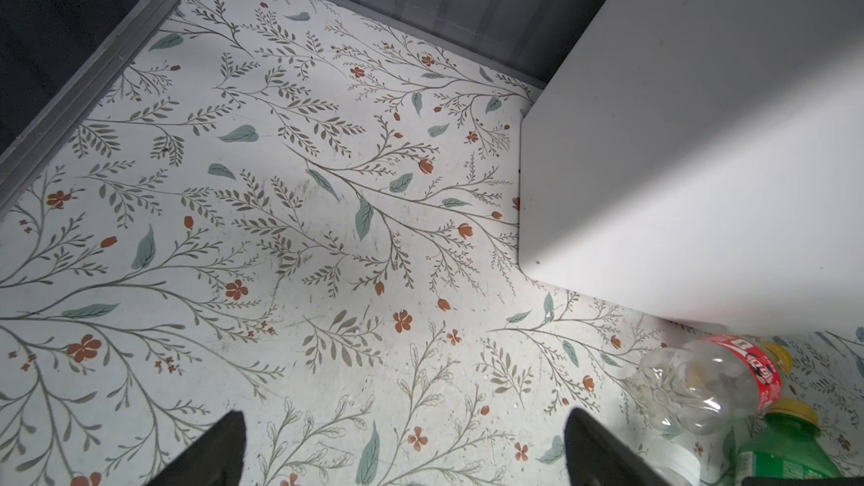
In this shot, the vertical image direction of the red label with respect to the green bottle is up.
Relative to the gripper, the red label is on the right.
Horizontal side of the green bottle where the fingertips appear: left
